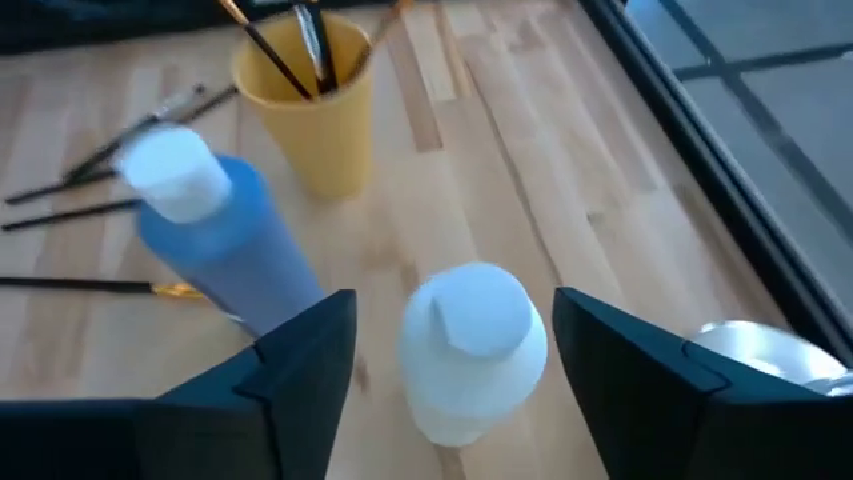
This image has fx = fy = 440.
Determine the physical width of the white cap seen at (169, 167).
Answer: 2.6cm
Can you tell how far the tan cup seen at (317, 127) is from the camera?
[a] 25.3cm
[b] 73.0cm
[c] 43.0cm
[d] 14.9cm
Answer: [a]
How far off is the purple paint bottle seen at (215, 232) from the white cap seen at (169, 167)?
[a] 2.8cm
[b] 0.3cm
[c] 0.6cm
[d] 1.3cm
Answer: [a]
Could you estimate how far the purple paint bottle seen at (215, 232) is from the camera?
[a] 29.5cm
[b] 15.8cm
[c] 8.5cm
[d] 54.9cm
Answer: [b]
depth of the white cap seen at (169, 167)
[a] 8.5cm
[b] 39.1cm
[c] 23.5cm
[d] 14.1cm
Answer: [d]
